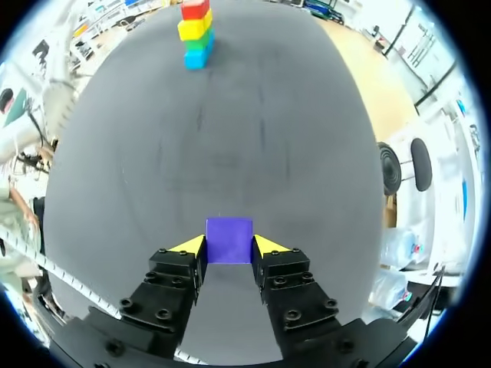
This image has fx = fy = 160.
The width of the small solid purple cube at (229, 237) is 2.8 centimetres.
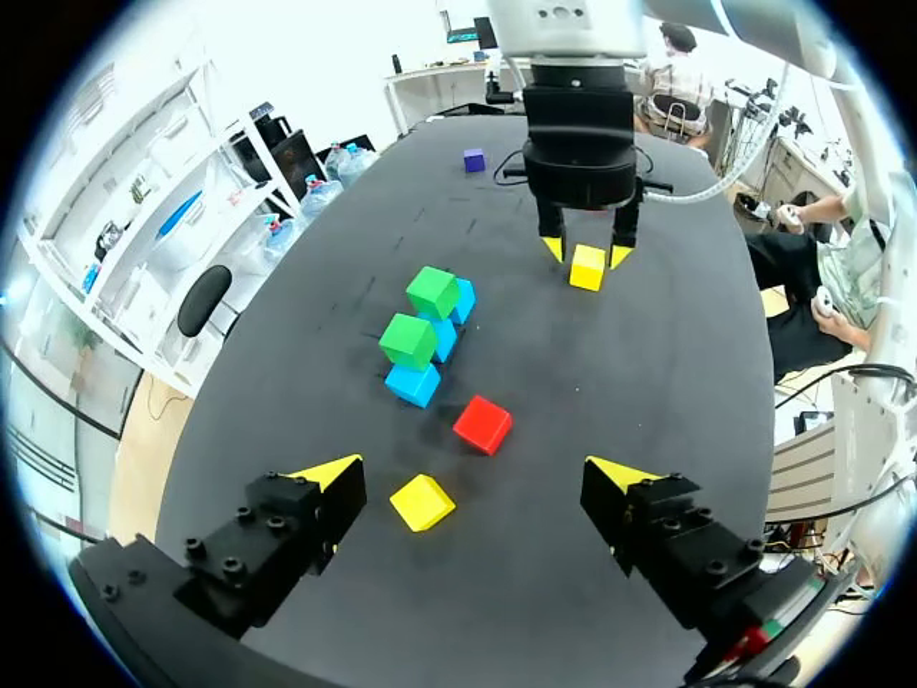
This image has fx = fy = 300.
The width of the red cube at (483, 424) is 3.4 centimetres.
